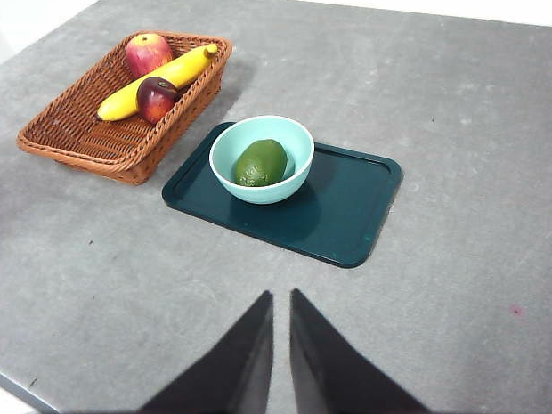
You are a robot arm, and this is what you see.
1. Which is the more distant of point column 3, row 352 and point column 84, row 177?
point column 84, row 177
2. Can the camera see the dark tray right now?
Yes.
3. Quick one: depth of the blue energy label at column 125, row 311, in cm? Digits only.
No blue energy label in view.
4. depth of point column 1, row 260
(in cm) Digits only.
47.6
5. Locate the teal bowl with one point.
column 255, row 137
